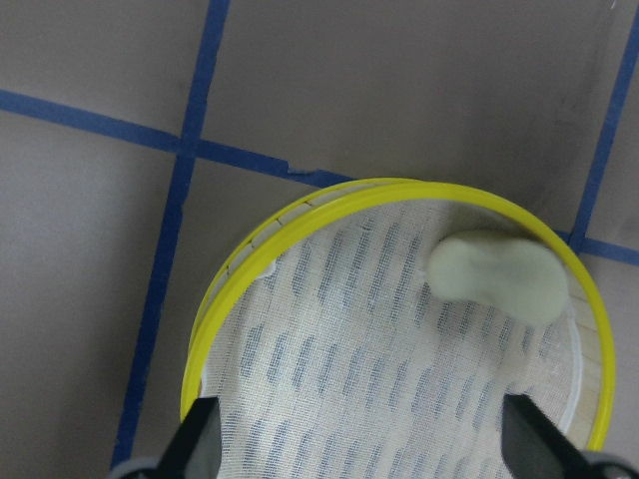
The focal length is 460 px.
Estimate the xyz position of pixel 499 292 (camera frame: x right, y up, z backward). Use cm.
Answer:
(9.9, -3.0, -25.9)

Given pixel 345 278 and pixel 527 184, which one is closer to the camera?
pixel 345 278

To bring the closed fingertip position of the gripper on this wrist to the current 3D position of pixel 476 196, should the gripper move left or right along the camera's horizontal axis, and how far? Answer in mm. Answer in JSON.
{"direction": "right", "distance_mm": 62}

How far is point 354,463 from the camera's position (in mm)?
267

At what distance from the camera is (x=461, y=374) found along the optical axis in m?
0.270

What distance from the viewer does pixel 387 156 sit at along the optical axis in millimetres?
269

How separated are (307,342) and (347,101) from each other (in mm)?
137

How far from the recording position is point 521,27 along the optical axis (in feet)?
0.888

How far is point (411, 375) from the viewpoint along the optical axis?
26.6 centimetres

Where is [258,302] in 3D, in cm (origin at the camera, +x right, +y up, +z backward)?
(-3.5, -3.4, -24.3)

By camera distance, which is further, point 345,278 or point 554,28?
point 554,28

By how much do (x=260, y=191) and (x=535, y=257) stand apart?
6.10 inches

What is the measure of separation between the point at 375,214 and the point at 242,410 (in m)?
0.128

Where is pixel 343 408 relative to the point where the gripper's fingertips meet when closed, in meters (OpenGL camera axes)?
(0.000, -0.038, -0.101)

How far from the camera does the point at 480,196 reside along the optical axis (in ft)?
0.730

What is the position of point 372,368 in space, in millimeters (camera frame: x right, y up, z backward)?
(28, -74, -262)

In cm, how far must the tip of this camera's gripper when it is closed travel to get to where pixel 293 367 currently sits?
9.7

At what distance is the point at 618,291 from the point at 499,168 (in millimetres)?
122

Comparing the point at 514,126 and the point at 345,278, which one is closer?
the point at 345,278

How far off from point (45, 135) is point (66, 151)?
13 millimetres

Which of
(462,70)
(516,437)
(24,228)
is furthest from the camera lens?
(462,70)

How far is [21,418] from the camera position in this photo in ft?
0.845

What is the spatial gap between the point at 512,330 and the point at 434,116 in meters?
0.133

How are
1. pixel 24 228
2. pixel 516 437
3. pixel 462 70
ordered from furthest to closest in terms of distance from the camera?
pixel 462 70, pixel 24 228, pixel 516 437

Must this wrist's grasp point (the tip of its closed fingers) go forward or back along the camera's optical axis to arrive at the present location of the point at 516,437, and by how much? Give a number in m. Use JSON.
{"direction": "back", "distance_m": 0.025}

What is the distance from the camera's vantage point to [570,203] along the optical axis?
0.292 meters

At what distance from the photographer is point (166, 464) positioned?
0.363ft
